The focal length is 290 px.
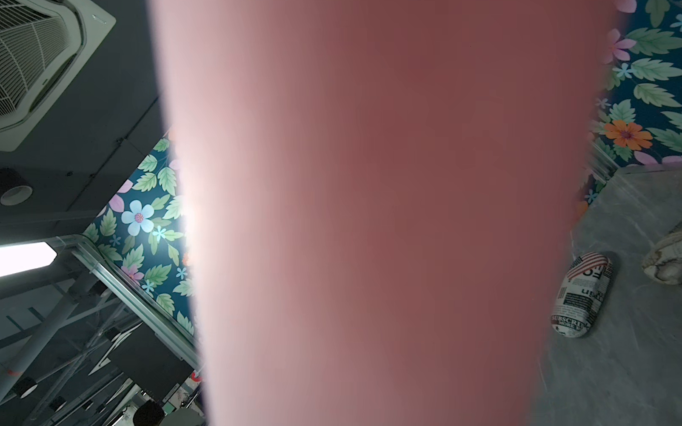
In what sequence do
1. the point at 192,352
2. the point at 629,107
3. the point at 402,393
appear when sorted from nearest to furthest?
1. the point at 402,393
2. the point at 629,107
3. the point at 192,352

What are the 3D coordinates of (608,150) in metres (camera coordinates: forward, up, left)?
(0.691, 0.143, -0.650)

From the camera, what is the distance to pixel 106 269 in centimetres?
74.4

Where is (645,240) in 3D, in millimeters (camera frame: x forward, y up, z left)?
(520, -46, -547)

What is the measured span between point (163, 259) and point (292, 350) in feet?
2.80

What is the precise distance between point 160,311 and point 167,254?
14.0 centimetres

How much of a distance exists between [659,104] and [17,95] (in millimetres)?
2593

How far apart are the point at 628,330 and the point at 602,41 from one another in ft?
1.93

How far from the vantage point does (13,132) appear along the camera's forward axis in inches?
65.31

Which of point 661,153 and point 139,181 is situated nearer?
point 661,153

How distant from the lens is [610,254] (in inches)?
22.07

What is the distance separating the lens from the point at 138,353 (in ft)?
2.79

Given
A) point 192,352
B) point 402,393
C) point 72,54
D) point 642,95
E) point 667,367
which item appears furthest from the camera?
point 72,54

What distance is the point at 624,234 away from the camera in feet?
1.85

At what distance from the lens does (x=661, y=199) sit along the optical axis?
543mm

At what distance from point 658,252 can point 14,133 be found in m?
2.78

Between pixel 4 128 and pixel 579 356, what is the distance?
2.66 m

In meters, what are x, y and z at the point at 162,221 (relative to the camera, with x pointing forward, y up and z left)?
(0.774, -0.019, 0.484)

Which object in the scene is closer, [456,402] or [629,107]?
[456,402]

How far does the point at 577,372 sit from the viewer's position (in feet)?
1.57

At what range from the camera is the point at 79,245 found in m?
0.73

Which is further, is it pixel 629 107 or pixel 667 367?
pixel 629 107

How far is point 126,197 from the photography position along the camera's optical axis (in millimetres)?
771
